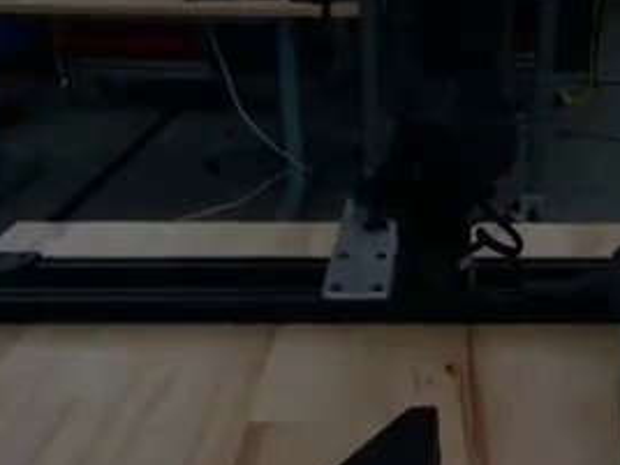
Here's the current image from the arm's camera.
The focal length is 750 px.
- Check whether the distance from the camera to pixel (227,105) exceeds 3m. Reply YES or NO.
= YES
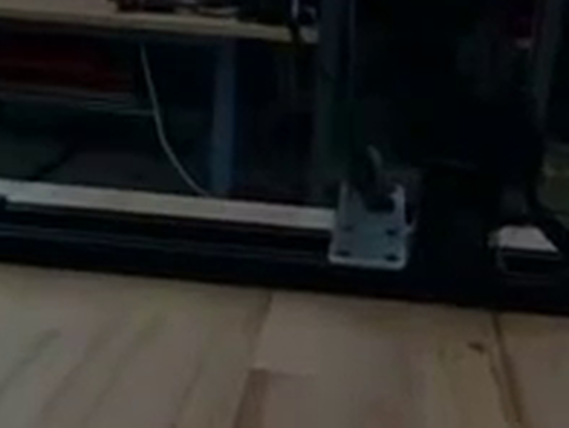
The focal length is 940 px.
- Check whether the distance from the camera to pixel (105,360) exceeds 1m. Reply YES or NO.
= NO
